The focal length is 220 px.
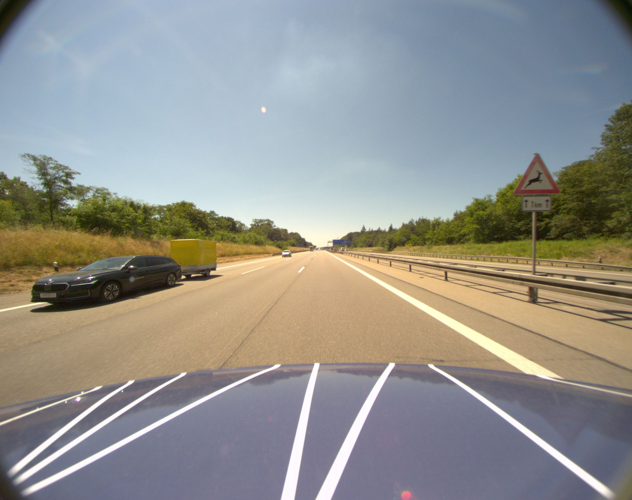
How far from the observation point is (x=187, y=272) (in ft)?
41.0

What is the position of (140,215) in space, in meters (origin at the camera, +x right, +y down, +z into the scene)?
(-18.27, -3.84, 22.97)

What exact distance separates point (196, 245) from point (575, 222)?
51701 millimetres

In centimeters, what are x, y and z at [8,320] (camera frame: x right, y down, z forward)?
(-811, 180, 584)

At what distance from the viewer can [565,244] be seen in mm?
25772

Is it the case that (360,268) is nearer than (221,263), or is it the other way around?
(360,268)

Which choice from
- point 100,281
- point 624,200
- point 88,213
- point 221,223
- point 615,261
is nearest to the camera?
point 100,281

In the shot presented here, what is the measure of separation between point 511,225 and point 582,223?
10462 mm

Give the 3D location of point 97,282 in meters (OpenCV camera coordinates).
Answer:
(-6.74, 0.92, 6.81)

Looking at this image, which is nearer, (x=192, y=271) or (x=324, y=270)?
(x=192, y=271)

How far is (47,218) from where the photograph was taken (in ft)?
87.1

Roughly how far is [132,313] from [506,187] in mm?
65275

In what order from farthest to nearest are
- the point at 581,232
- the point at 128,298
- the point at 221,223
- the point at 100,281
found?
the point at 221,223 → the point at 581,232 → the point at 128,298 → the point at 100,281

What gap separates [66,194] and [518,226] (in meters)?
65.9

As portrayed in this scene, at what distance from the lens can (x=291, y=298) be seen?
7.56 m

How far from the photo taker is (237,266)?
896 inches

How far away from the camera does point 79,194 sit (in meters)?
25.6

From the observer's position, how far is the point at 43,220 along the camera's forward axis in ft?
85.0

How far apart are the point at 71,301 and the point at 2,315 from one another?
2214 mm

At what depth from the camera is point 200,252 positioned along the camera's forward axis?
12629 mm

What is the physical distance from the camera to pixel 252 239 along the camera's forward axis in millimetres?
60515

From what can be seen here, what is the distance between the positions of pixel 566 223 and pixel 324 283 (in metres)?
46.7

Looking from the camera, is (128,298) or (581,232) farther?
(581,232)
